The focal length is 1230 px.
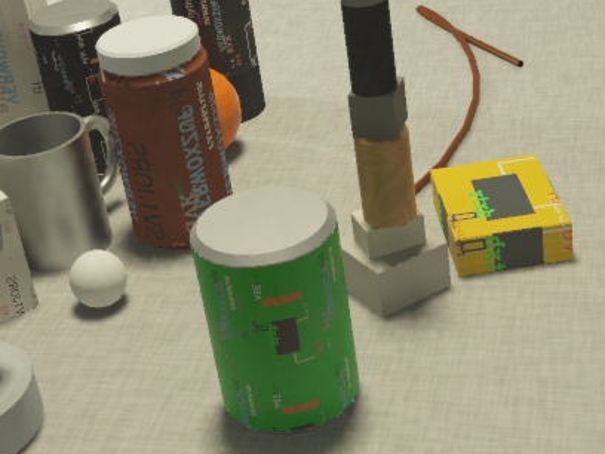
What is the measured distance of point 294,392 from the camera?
0.62 m

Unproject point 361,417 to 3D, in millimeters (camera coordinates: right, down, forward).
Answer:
(30, 99, 642)

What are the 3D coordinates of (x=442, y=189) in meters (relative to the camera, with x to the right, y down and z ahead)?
(0.089, -0.024, 0.782)

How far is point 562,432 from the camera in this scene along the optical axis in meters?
0.61

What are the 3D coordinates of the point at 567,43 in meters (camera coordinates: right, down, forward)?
(0.217, -0.150, 1.016)

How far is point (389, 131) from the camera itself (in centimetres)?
67.4

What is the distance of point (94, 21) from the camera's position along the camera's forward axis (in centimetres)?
86.4

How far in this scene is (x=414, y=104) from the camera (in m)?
0.96

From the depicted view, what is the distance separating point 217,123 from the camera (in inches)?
31.20

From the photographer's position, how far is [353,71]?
663 millimetres

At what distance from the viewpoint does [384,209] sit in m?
0.69

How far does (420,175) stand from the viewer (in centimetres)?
85.7
